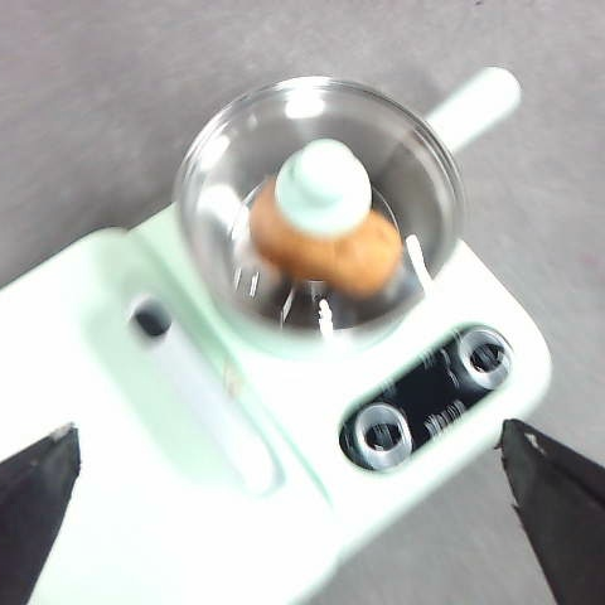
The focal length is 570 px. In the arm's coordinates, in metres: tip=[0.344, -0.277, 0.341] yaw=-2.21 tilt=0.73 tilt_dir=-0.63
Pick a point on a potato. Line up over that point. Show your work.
Potato: at (352, 259)
Where the gripper would land: (301, 492)
Offset right in the image ≈ 0.031 m
Offset up in the image ≈ 0.120 m
Image right, in the arm's axes = (cos(yaw), sin(yaw)) = (cos(-2.21), sin(-2.21)) = (-0.597, -0.803)
Image up, in the arm's axes = (-sin(yaw), cos(yaw)) = (0.803, -0.597)
Move = offset right × image right + offset up × image up = 0.031 × (-0.597, -0.803) + 0.120 × (0.803, -0.597) = (0.078, -0.097) m
Goal = tip + move = (0.344, -0.277) + (0.078, -0.097) = (0.422, -0.374) m
Distance to move = √(0.078² + (-0.097)²) = 0.124 m
Lined up before the move (within 0.02 m)? 0.124 ≥ 0.02, so no
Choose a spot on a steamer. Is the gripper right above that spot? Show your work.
Steamer: at (434, 177)
Where the gripper would land: (301, 492)
Offset right in the image ≈ 0.076 m
Offset up in the image ≈ 0.160 m
Image right, in the arm's axes = (cos(yaw), sin(yaw)) = (cos(-2.21), sin(-2.21)) = (-0.597, -0.803)
Image up, in the arm's axes = (-sin(yaw), cos(yaw)) = (0.803, -0.597)
Move = offset right × image right + offset up × image up = 0.076 × (-0.597, -0.803) + 0.160 × (0.803, -0.597) = (0.083, -0.157) m
Goal = tip + move = (0.344, -0.277) + (0.083, -0.157) = (0.427, -0.434) m
Distance to move = √(0.083² + (-0.157)²) = 0.178 m
Lined up (within 0.02 m)? 0.178 ≥ 0.02, so no
